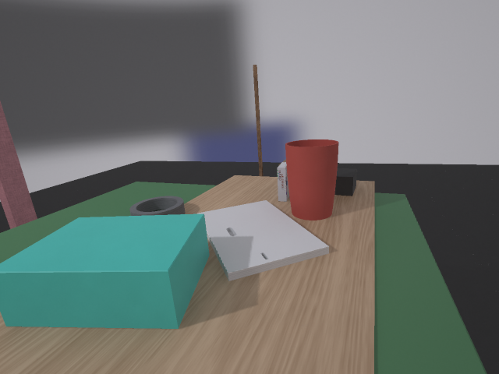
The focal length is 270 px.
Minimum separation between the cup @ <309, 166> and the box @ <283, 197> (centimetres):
3.1 cm
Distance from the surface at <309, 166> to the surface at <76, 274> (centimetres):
32.7 cm
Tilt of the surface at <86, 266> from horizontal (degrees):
1 degree
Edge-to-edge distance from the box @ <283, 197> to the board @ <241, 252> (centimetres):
3.1 cm
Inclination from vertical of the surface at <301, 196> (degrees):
5 degrees
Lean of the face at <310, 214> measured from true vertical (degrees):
6 degrees
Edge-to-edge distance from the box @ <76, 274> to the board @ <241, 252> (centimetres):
0.9 cm
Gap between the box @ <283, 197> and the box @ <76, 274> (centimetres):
22.8 cm
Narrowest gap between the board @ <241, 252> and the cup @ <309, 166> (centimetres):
2.0 cm
